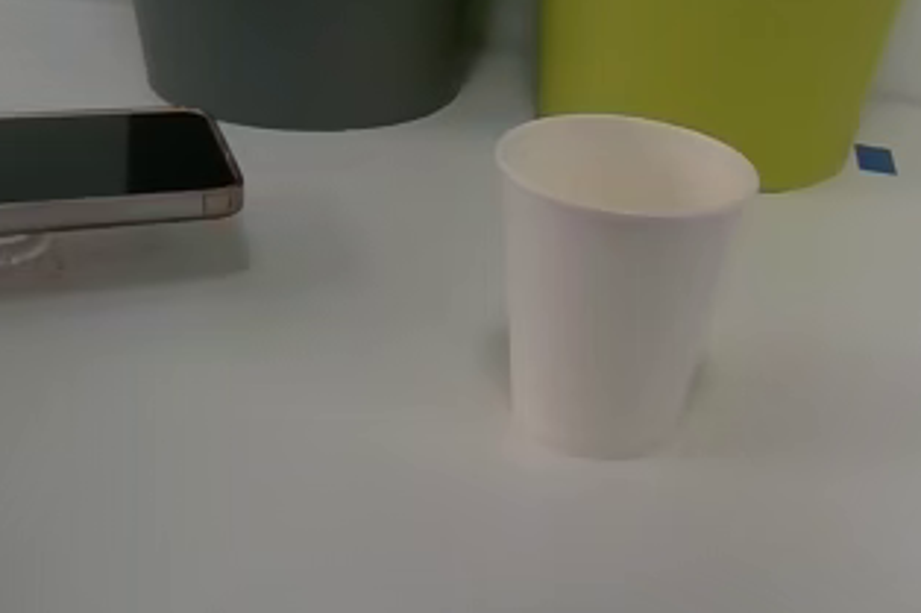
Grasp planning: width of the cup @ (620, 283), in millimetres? ~58 mm
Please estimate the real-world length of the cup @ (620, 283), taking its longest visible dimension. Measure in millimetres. ~99 mm
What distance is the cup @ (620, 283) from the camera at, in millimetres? ~295 mm
